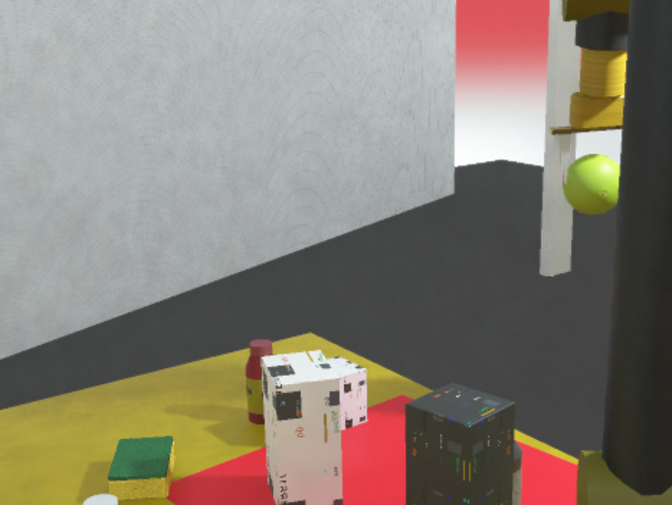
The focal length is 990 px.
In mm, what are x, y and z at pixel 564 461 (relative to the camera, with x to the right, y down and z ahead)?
(277, 252, 1177)

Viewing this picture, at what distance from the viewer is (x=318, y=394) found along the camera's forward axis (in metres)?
1.036

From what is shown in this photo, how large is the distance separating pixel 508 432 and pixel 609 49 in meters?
0.452

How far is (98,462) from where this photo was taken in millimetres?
1213

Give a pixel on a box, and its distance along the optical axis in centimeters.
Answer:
(302, 433), 104.2 centimeters

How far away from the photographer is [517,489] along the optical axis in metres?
0.988

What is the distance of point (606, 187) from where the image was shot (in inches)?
45.36

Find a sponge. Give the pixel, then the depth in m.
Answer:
(141,468), 1.125 m

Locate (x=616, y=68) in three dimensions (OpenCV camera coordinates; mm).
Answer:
(310, -202, 1099)

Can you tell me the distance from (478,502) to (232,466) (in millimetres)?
411

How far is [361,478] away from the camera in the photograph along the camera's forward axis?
1150 mm

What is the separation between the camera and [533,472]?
1151 millimetres

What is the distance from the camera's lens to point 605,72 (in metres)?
1.100

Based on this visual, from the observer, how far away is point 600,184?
3.775 feet
